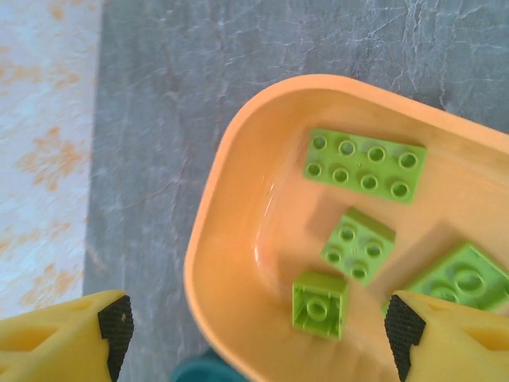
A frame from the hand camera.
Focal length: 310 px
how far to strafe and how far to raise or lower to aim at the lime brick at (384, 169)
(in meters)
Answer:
0.069 metres to the right, 0.008 metres up.
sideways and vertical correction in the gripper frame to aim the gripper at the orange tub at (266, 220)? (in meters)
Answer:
0.005 metres to the right, 0.042 metres down.
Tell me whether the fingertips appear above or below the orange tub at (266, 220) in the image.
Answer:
Below.
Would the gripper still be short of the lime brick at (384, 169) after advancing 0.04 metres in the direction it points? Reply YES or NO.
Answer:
YES.
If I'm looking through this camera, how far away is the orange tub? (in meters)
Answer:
0.215 metres.
